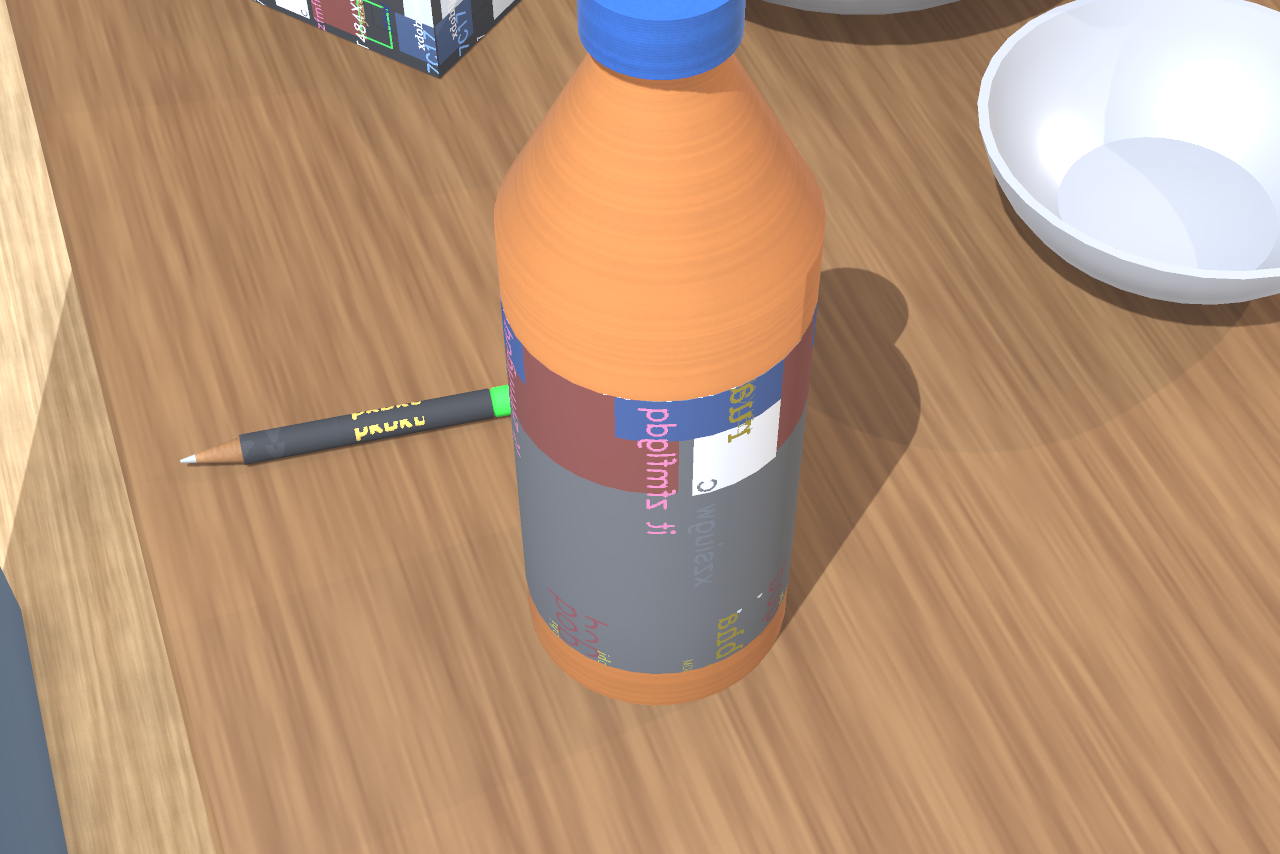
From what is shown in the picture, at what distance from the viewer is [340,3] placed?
1.967 ft

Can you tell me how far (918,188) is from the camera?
0.566 metres

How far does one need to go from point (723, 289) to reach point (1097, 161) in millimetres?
263

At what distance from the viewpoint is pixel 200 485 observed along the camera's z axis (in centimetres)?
49.5

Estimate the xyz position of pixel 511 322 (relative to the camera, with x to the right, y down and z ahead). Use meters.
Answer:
(-0.026, -0.021, 0.372)

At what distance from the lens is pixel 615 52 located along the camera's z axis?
0.319 m

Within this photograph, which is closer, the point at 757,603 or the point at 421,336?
the point at 757,603

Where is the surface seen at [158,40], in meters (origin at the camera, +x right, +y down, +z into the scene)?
(-0.161, -0.129, 0.612)

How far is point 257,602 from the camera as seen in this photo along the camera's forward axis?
18.56 inches

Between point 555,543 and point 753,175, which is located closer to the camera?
point 753,175

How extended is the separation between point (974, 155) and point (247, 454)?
24.4cm

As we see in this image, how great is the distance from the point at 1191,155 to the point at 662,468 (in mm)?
270

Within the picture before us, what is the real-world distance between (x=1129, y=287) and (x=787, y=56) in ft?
0.508

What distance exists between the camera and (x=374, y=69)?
23.73 inches

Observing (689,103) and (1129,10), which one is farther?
(1129,10)

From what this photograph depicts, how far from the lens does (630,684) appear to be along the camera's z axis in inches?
17.53

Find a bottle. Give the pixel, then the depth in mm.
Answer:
[658, 353], 350 mm

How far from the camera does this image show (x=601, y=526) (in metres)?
0.397
